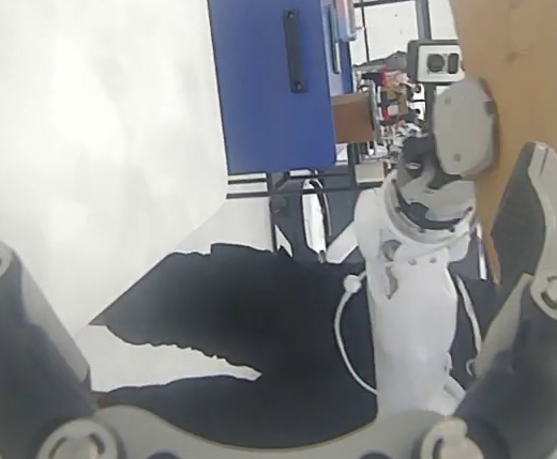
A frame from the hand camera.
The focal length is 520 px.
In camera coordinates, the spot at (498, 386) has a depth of 77 mm.
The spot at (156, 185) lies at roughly 546 mm from the camera.
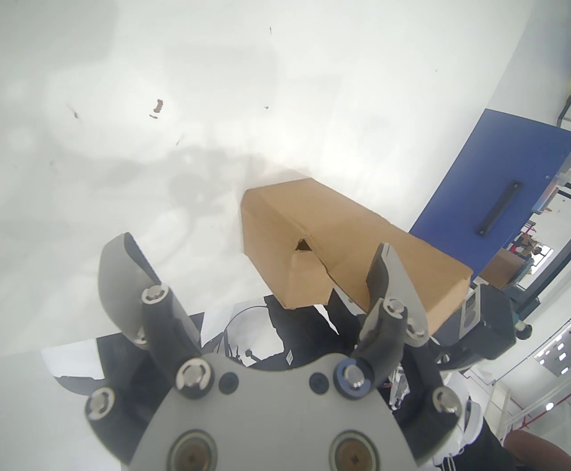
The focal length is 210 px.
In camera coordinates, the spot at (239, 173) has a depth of 183 mm.
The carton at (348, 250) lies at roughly 146 mm from the camera.
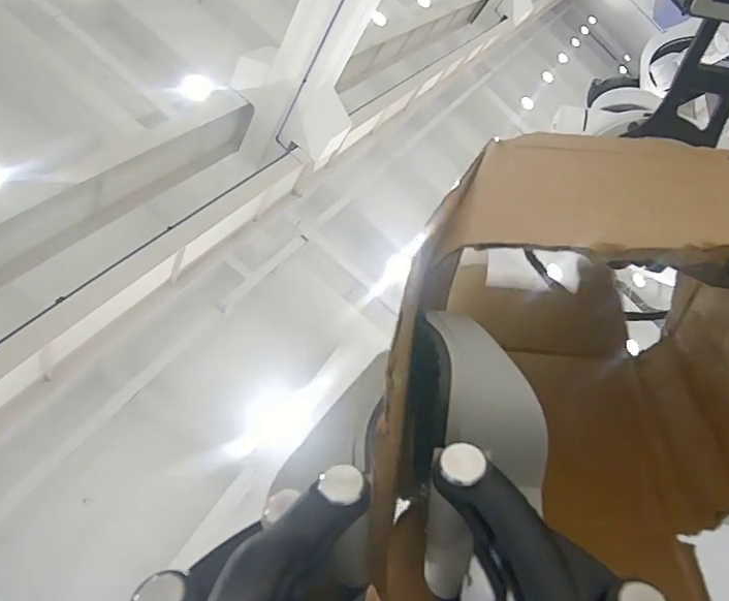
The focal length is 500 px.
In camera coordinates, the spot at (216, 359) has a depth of 4382 mm.
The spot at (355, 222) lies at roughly 5643 mm from the camera.
